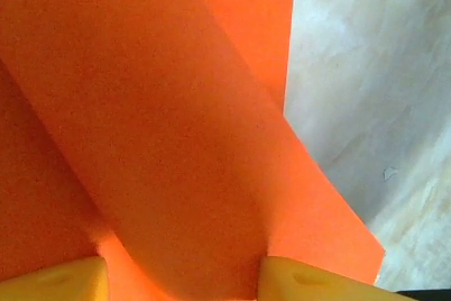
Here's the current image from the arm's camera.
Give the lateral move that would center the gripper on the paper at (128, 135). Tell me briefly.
Just about 0.9 cm to the left.
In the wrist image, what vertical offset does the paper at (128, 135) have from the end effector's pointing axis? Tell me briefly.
I'd say 3.6 cm up.
